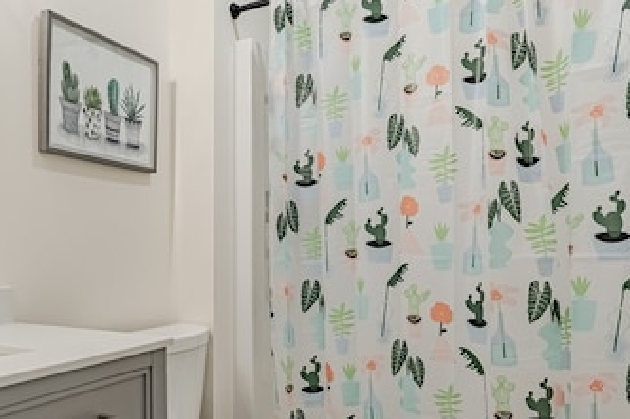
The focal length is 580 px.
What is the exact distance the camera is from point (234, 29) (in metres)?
2.27

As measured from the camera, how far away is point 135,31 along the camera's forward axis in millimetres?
2034

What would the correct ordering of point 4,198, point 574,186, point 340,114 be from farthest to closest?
point 340,114, point 574,186, point 4,198

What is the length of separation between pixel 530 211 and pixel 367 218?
1.64 ft

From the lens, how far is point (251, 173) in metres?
2.19

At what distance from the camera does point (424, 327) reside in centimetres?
192

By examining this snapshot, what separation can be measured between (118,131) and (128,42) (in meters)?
0.34

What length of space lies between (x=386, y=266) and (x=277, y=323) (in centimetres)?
46

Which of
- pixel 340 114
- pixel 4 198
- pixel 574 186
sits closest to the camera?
pixel 4 198

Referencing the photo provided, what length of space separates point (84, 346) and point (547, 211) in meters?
1.36

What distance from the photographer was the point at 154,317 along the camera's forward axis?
2.01 meters

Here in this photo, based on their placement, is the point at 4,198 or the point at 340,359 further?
the point at 340,359

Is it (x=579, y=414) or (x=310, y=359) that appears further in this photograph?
(x=310, y=359)

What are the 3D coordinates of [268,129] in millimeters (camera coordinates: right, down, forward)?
(-189, -303, 2254)

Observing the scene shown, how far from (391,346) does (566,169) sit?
2.47ft

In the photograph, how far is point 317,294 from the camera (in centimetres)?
209

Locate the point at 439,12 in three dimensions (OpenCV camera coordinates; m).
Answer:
(0.39, -0.63, 1.98)

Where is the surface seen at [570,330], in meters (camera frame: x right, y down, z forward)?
(0.72, 0.35, 1.75)

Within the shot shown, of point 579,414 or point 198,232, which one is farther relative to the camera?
point 198,232

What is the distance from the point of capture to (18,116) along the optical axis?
1.54m

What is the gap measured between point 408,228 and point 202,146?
80 cm

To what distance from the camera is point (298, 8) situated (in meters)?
2.20

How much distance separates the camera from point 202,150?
213 cm
